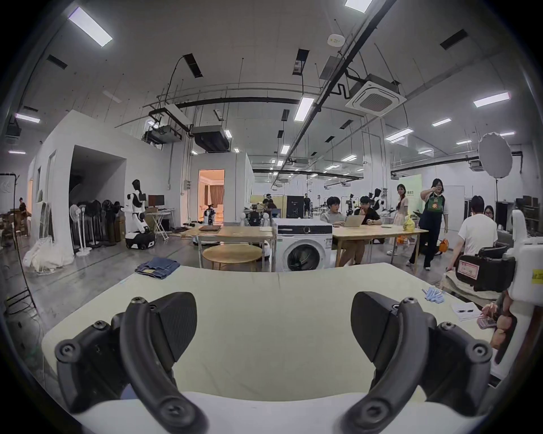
- What is the distance between the camera and the spot at pixel (218, 316)? Give it in m. No need to be exact. Number only.
= 0.6
- Would you say the spot at pixel (278, 278) or the spot at pixel (196, 134) is farther from the camera?
= spot at pixel (196, 134)
- From where this photo was taken, how far away is the spot at pixel (165, 138)? Give it in m. No need to be exact. Number only.
= 4.5
- How far does the spot at pixel (313, 225) lie from the point of view of this shot? Give it in m. No need to be exact. Number only.
= 1.6
- What's the distance to the spot at pixel (161, 127) from the camera position? Give it in m. No need to be exact. Number only.
= 3.9
- What's the distance to the spot at pixel (184, 158) from the camera position? Give it in m. No need to be exact. Number only.
= 5.3
- Estimate the true distance between the spot at pixel (218, 316) and the spot at pixel (161, 127). Give it in m. No need to be exact. Number only.
= 5.8
